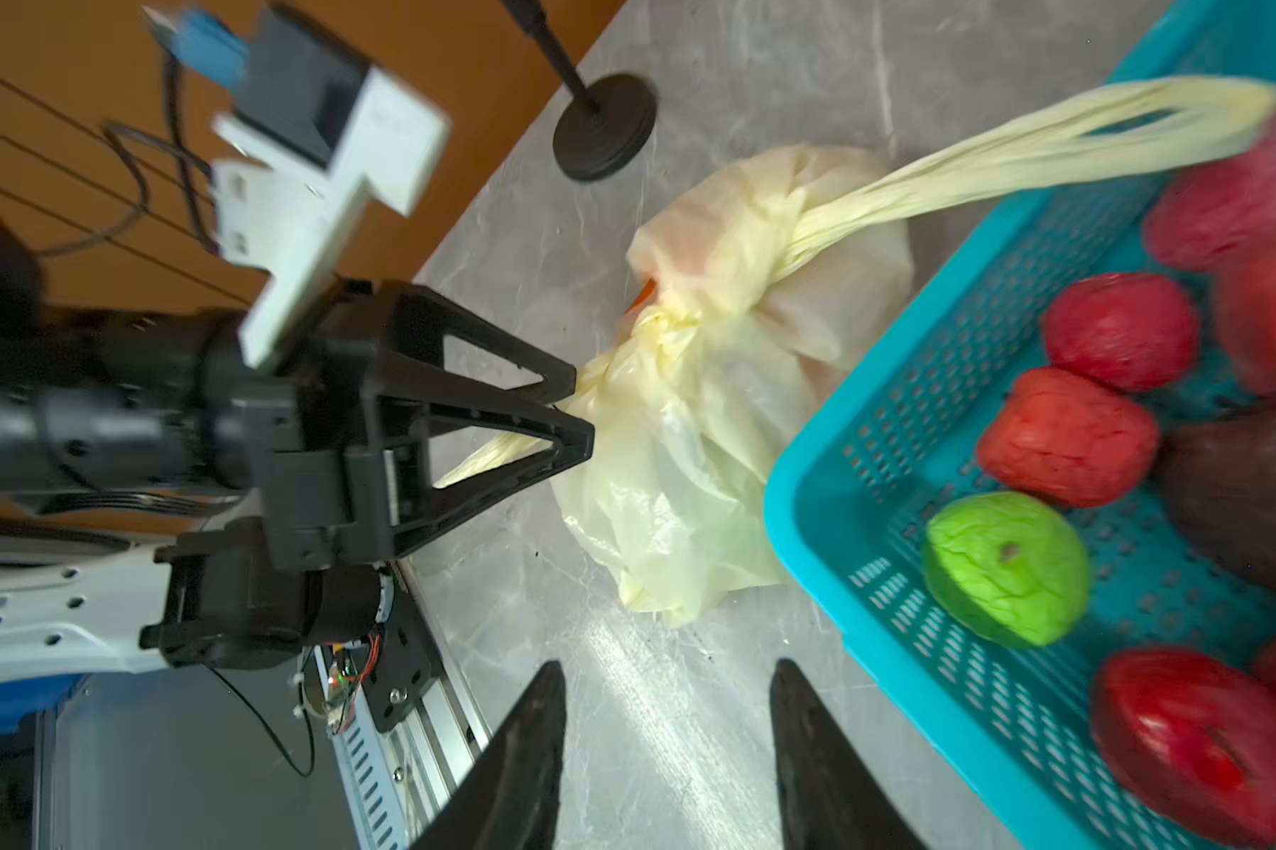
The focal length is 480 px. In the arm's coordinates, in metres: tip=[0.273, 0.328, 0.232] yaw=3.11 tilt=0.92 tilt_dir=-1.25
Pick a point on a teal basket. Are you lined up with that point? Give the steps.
Teal basket: at (878, 461)
Where the gripper would land if it went straight down: (824, 648)
Error right in the image ~ 0.043 m
Error up in the image ~ 0.084 m
Image right, in the arm's axes = (cos(yaw), sin(yaw)) = (cos(3.11), sin(3.11)) = (-1.000, 0.032)
Image up, in the arm's axes = (-sin(yaw), cos(yaw)) = (-0.032, -1.000)
Move = error right * image right + error up * image up = 0.043 * (-1.000, 0.032) + 0.084 * (-0.032, -1.000) = (-0.046, -0.083) m
New position = tip + move = (0.273, 0.328) + (-0.046, -0.083) = (0.227, 0.245) m
Distance to move = sqrt((-0.046)**2 + (-0.083)**2) = 0.095 m
Lined up (within 0.02 m)? 0.095 >= 0.02, so no
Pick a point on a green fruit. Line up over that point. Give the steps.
Green fruit: at (1005, 555)
Where the gripper would land if it went straight down: (824, 648)
Error right in the image ~ 0.089 m
Error up in the image ~ 0.039 m
Image right, in the arm's axes = (cos(yaw), sin(yaw)) = (cos(3.11), sin(3.11)) = (-1.000, 0.032)
Image up, in the arm's axes = (-sin(yaw), cos(yaw)) = (-0.032, -1.000)
Move = error right * image right + error up * image up = 0.089 * (-1.000, 0.032) + 0.039 * (-0.032, -1.000) = (-0.090, -0.036) m
New position = tip + move = (0.273, 0.328) + (-0.090, -0.036) = (0.183, 0.292) m
Distance to move = sqrt((-0.090)**2 + (-0.036)**2) = 0.097 m
Already lined up (within 0.02 m)? 0.097 >= 0.02, so no
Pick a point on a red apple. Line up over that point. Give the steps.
Red apple: at (1204, 745)
Where the gripper would land if it went straight down: (824, 648)
Error right in the image ~ 0.136 m
Error up in the image ~ -0.024 m
Image right, in the arm's axes = (cos(yaw), sin(yaw)) = (cos(3.11), sin(3.11)) = (-1.000, 0.032)
Image up, in the arm's axes = (-sin(yaw), cos(yaw)) = (-0.032, -1.000)
Move = error right * image right + error up * image up = 0.136 * (-1.000, 0.032) + (-0.024) * (-0.032, -1.000) = (-0.135, 0.028) m
New position = tip + move = (0.273, 0.328) + (-0.135, 0.028) = (0.138, 0.356) m
Distance to move = sqrt((-0.135)**2 + 0.028**2) = 0.138 m
Already lined up (within 0.02 m)? 0.138 >= 0.02, so no
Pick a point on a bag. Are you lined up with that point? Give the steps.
Bag: at (774, 262)
Where the gripper would land if it went straight down: (824, 648)
Error right in the image ~ 0.011 m, ignoring height (the point only appears left of the landing spot because of the viewpoint)
Error up in the image ~ 0.159 m
Image right, in the arm's axes = (cos(yaw), sin(yaw)) = (cos(3.11), sin(3.11)) = (-1.000, 0.032)
Image up, in the arm's axes = (-sin(yaw), cos(yaw)) = (-0.032, -1.000)
Move = error right * image right + error up * image up = 0.011 * (-1.000, 0.032) + 0.159 * (-0.032, -1.000) = (-0.016, -0.159) m
New position = tip + move = (0.273, 0.328) + (-0.016, -0.159) = (0.257, 0.169) m
Distance to move = sqrt((-0.016)**2 + (-0.159)**2) = 0.160 m
Lined up (within 0.02 m)? 0.160 >= 0.02, so no
